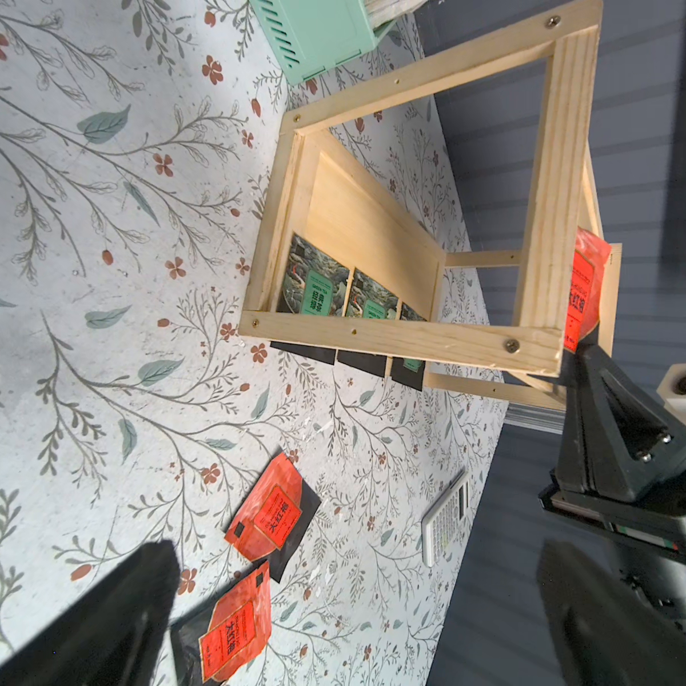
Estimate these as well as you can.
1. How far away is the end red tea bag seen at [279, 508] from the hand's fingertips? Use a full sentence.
Measured at the fingertips, my distance to the end red tea bag seen at [279, 508] is 0.280 m.
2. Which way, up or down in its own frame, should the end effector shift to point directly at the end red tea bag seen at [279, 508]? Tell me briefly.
Move down.
